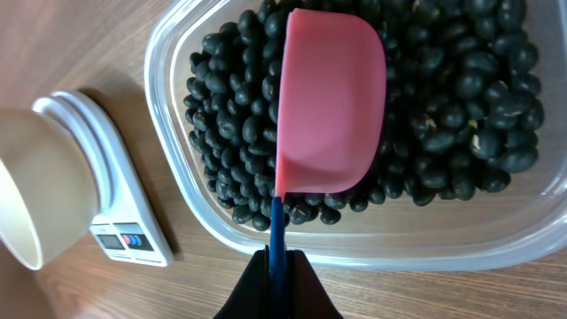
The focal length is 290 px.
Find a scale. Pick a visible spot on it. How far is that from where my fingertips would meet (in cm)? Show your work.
Where the fingertips would meet: at (279, 264), depth ≈ 9.5 cm
Scale: at (125, 229), depth ≈ 33.3 cm
Forward = object depth − fingertip depth = 33.3 − 9.5 = 23.8 cm
Right of the fingertips ≈ -18.1 cm
Down from the fingertips ≈ 4.8 cm
Straight-line distance = √(forward² + right² + down²) = √(23.8² + (-18.1)² + 4.8²) = 30.3 cm
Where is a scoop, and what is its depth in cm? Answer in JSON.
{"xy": [333, 70], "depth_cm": 9.5}
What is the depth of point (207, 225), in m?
0.147
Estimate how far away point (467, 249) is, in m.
0.085
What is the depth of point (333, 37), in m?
0.096
